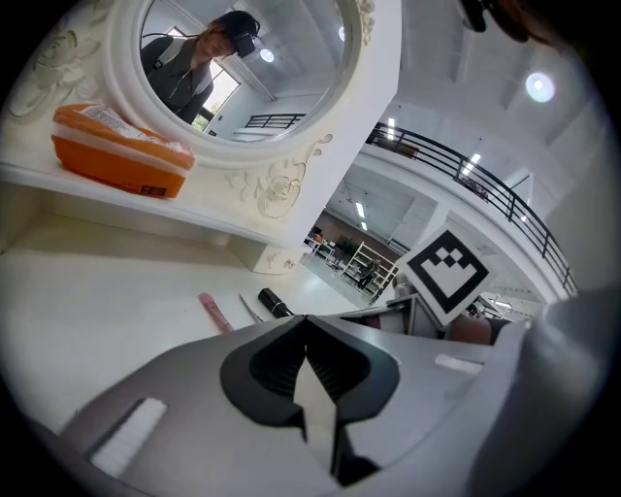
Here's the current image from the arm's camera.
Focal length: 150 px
How far into the scene is the surface at x=353, y=202, counting from the camera?

154.4 inches

Work out how far the pink stick @ x=215, y=312 is from the camera's viewpoint.

6.0 inches

Is the surface at x=362, y=237 nearer than 400 inches to the camera or not? Reply YES or NO.

YES

How far from the camera would you say the surface at x=293, y=257 is?

14.5 inches

Say how much deeper the surface at x=267, y=239 sits than the surface at x=306, y=381.

4.7 inches

Tell me the distance between the camera and the surface at x=277, y=226.

17.0 inches

